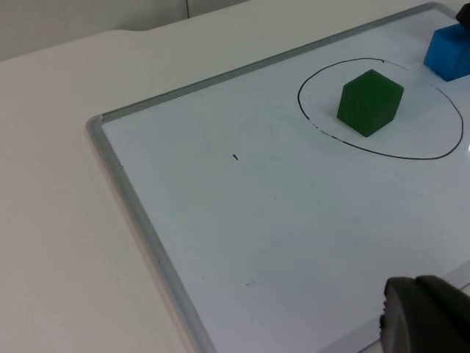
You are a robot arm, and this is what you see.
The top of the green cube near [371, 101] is 0.05 m above the work surface.
